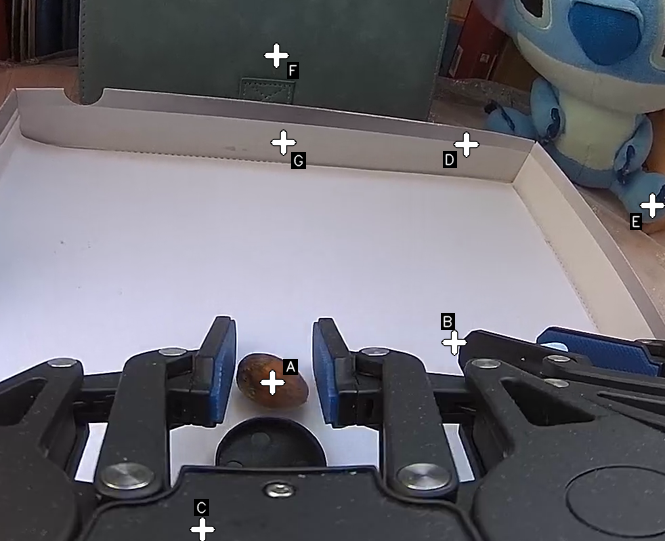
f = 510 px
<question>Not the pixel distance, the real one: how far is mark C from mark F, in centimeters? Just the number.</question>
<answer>25.5</answer>
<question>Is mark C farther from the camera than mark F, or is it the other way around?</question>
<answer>mark F</answer>
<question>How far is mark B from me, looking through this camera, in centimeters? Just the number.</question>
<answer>20.9</answer>
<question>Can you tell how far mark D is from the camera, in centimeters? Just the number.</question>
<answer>28.0</answer>
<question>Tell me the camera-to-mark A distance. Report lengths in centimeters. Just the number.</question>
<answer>15.7</answer>
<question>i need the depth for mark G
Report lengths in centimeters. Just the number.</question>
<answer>25.3</answer>
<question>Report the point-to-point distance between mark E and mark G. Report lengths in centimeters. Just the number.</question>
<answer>25.1</answer>
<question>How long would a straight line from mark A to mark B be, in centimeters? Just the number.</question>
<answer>8.7</answer>
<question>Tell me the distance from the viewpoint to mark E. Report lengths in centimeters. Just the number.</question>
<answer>29.5</answer>
